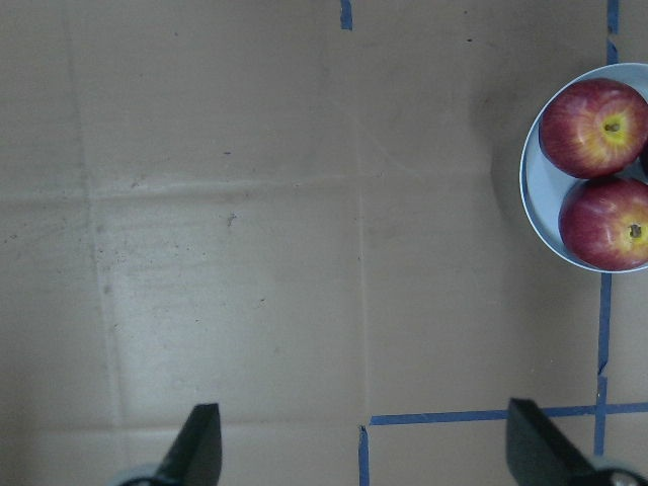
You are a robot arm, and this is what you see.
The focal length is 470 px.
Q: What's the as-the-crow-flies distance from the point at (x=405, y=271) to the point at (x=603, y=361), in centimetres? Just the number.
A: 21.5
Q: Depth estimate for the point at (x=456, y=147), please. Use centimetres. Just the number.
A: 42.8
Q: distance the point at (x=203, y=236) and the point at (x=630, y=124)
Use centimetres. Just the number.
A: 36.9
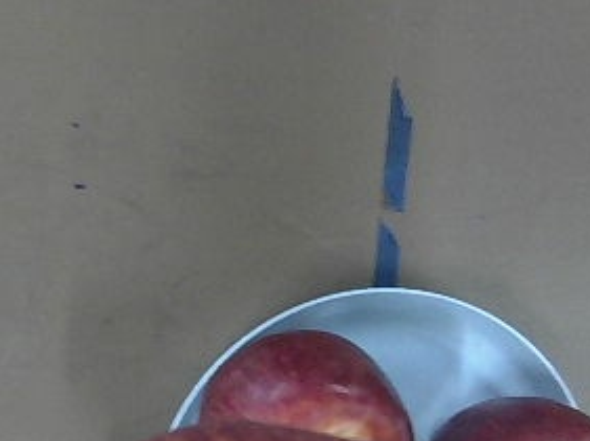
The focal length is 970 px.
Q: What's the as-the-crow-flies distance from the point at (x=572, y=267) to the point at (x=255, y=383), in centimetres? Just the number.
A: 16.1
Q: Depth estimate for the point at (x=280, y=76), please. Use centimetres. Just the number.
A: 39.2
Q: distance the point at (x=280, y=76) and the point at (x=7, y=389)
Use centimetres. Just the number.
A: 16.5
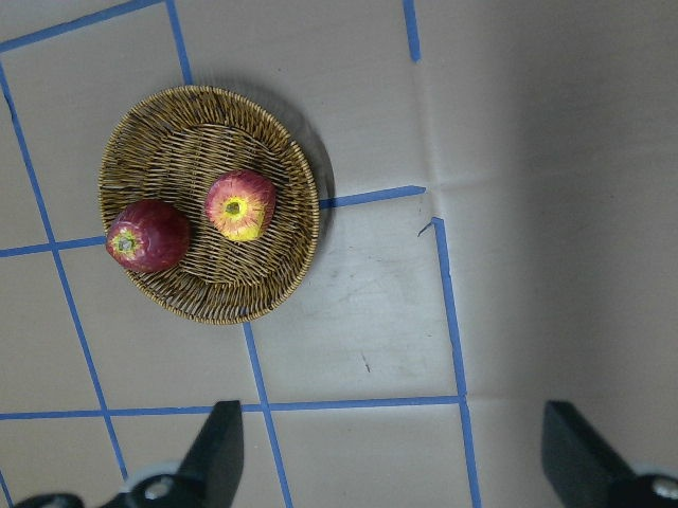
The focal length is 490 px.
Q: What's the as-the-crow-flies distance from the point at (x=488, y=363) to the point at (x=403, y=406), in centimetres? Just the number.
A: 10.9
Q: Depth estimate for the point at (x=184, y=474), please. Use centimetres. Just the number.
A: 11.3
Q: distance the point at (x=53, y=20) and the point at (x=184, y=474)
Use centimetres. Just the number.
A: 59.0
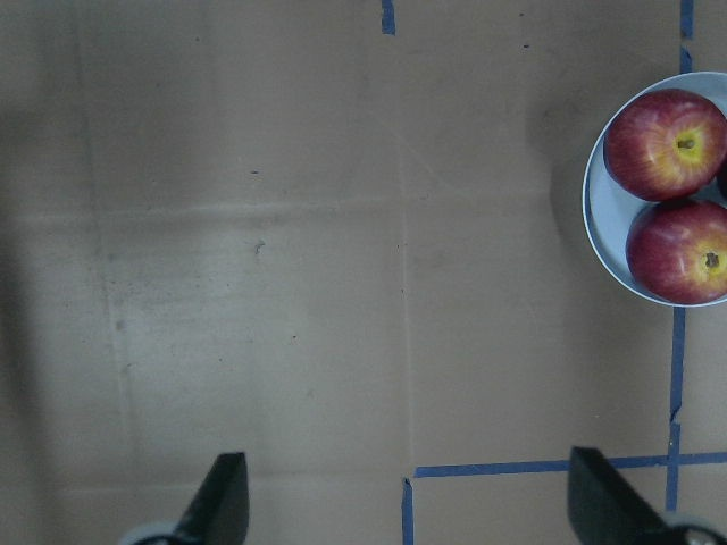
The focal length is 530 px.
Q: What's the as-the-crow-flies distance from the point at (x=478, y=438) to the point at (x=490, y=309), in centimetres? Just the number.
A: 11.6
Q: Depth estimate for the point at (x=635, y=383), please. Use centimetres. Just the number.
A: 45.2
Q: distance the point at (x=127, y=102) and the point at (x=159, y=411)
Use centimetres. Just the number.
A: 26.1
